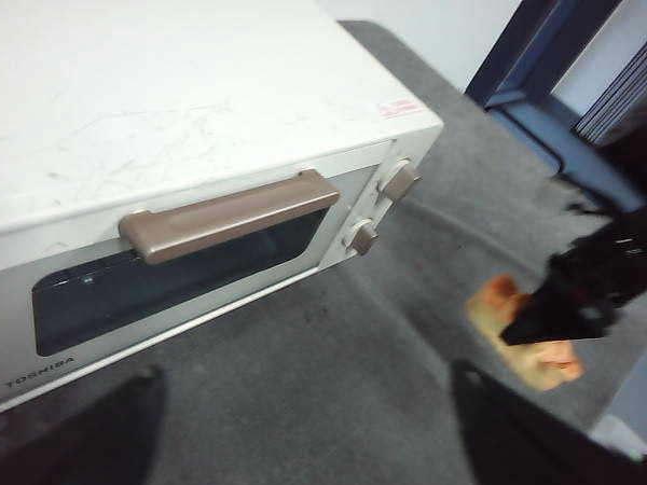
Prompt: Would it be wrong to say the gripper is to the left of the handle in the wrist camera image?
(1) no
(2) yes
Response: 2

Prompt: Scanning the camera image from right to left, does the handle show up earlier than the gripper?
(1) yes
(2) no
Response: 2

